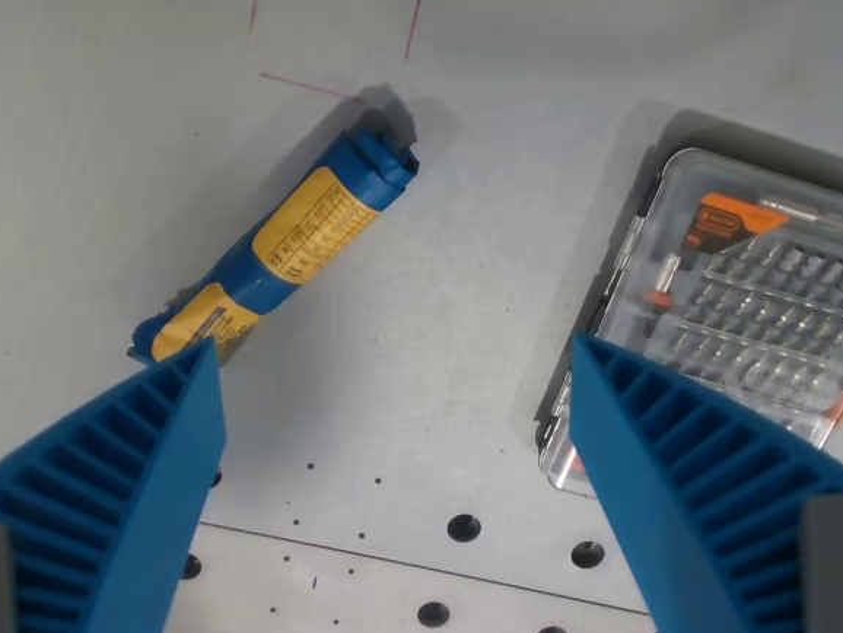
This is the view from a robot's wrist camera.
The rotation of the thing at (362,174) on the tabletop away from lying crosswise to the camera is 42 degrees.
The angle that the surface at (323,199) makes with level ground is 37 degrees.
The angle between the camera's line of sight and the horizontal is 66 degrees.
